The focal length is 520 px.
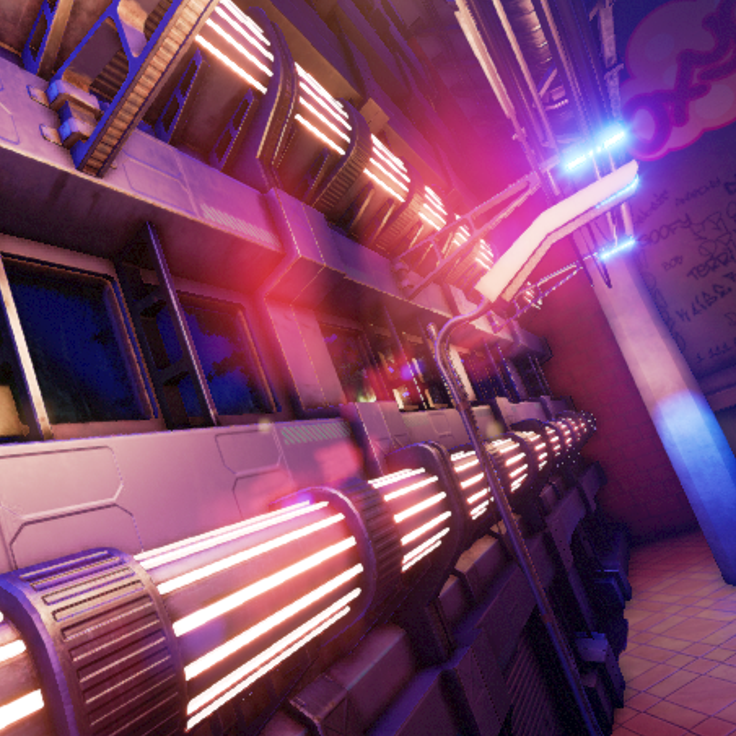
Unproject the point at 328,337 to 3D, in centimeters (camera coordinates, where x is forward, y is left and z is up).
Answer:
(672, 51, 35)

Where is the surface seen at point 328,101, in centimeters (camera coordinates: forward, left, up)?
(651, 47, 306)

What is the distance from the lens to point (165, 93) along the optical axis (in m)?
4.91

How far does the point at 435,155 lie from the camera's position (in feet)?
50.2

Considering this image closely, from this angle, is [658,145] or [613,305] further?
[658,145]

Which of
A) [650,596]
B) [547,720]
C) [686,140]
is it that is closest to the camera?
[547,720]

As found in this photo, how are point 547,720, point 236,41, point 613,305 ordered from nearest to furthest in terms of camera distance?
point 236,41, point 547,720, point 613,305

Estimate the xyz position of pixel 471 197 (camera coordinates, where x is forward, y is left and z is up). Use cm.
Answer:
(1809, -341, 550)

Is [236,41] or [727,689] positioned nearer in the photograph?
[236,41]

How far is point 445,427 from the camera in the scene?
269 inches

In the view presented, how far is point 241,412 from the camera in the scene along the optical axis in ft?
15.3

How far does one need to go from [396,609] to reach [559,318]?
52.9 feet

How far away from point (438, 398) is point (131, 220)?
6.43 metres

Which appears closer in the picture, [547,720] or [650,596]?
[547,720]

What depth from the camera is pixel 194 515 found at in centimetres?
284

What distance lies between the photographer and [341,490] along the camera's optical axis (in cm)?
315

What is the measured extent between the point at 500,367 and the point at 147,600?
13.0 m

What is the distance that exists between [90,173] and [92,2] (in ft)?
5.32

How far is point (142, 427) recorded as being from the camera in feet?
11.4

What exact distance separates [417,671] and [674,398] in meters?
10.4

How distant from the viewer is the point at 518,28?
949cm

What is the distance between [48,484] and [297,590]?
124 centimetres

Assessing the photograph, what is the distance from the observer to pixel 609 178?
390 cm
